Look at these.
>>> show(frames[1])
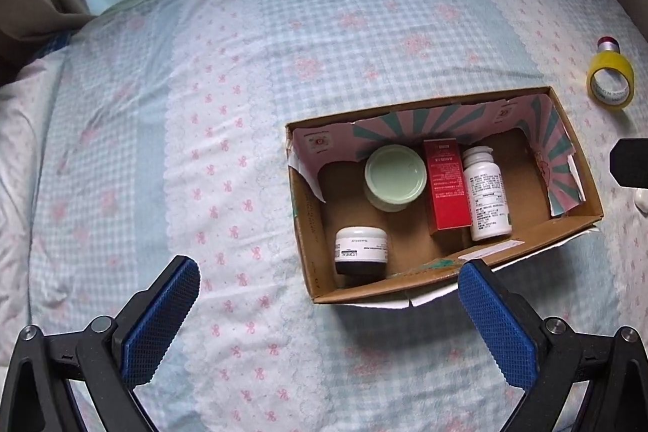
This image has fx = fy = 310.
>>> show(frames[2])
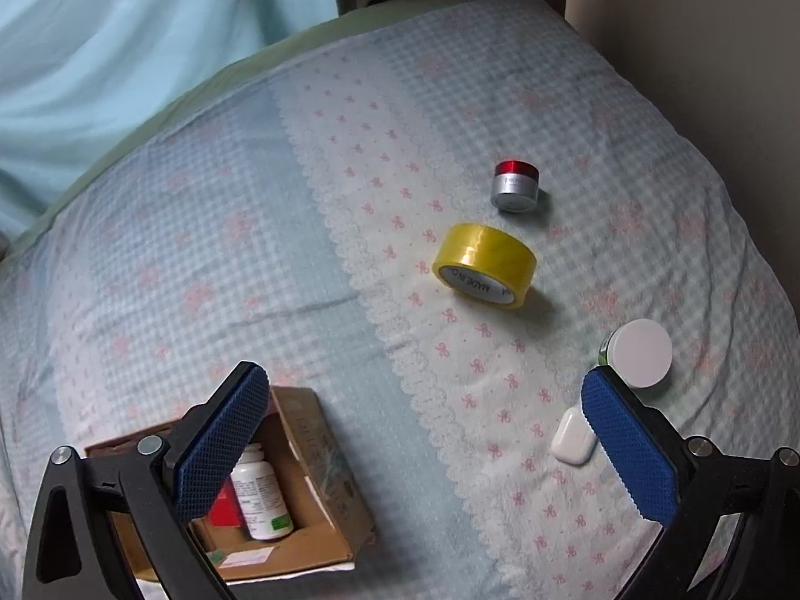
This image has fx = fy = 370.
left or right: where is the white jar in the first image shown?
Right.
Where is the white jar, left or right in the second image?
Left.
